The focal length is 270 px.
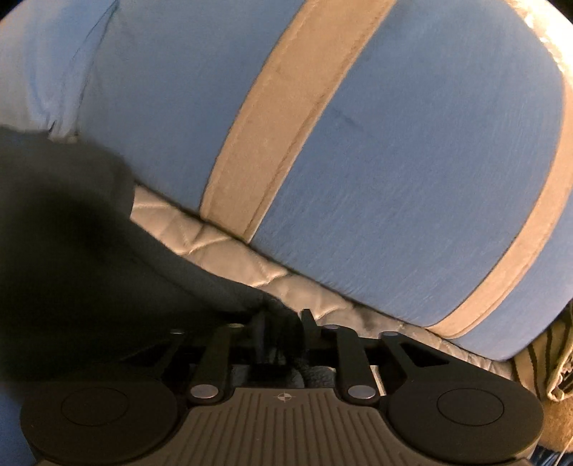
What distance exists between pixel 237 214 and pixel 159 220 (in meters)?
0.070

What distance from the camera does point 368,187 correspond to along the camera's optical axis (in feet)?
0.476

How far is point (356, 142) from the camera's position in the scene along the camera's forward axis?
5.31 inches

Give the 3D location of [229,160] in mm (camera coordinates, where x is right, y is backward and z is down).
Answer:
(-32, -146, -51)

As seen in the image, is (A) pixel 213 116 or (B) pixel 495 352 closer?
(A) pixel 213 116

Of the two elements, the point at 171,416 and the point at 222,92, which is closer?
the point at 171,416

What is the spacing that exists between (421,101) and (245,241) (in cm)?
14.0

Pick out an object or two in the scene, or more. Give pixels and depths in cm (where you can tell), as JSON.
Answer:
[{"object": "dark fleece garment", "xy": [71, 251]}, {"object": "white quilted bed cover", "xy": [222, 254], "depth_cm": 18.9}]

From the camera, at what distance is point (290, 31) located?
11.1 centimetres

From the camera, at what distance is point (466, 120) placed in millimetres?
121

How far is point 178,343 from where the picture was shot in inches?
3.03

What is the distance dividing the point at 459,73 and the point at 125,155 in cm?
22.3

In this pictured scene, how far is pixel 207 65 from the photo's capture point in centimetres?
12.2

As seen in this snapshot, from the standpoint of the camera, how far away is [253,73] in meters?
0.123

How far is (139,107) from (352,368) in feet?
0.590

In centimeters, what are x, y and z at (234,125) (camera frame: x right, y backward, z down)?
(-2.8, -13.6, -6.9)

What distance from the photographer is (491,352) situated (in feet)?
0.675
